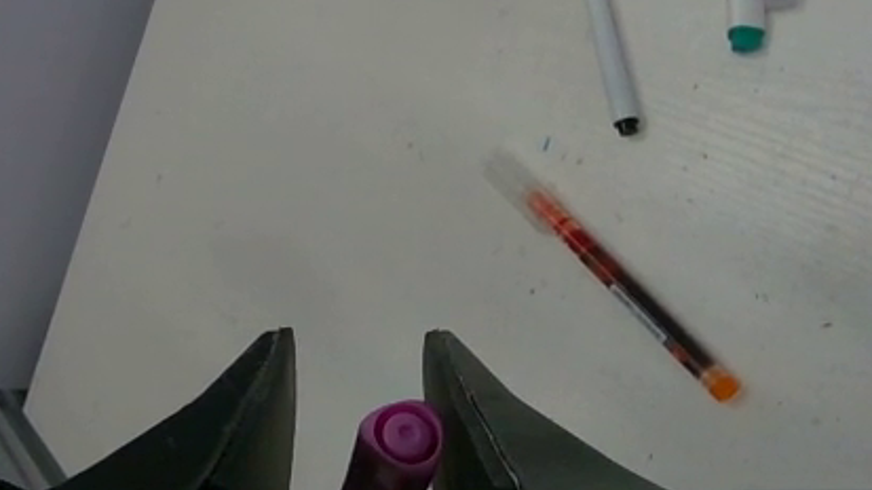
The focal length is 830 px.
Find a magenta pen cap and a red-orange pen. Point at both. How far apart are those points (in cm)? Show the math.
Magenta pen cap: pixel (397, 448), depth ≈ 11.9 cm
Red-orange pen: pixel (539, 201), depth ≈ 35.3 cm
Offset across the image ≈ 7.9 cm
Depth offset = 35.3 - 11.9 = 23.4 cm
Straight-line distance = √(offset across the image² + depth offset²) = √(7.9² + 23.4²) = 24.7 cm
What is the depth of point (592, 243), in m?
0.335
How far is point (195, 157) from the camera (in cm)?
54.2
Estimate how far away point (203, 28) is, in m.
0.555
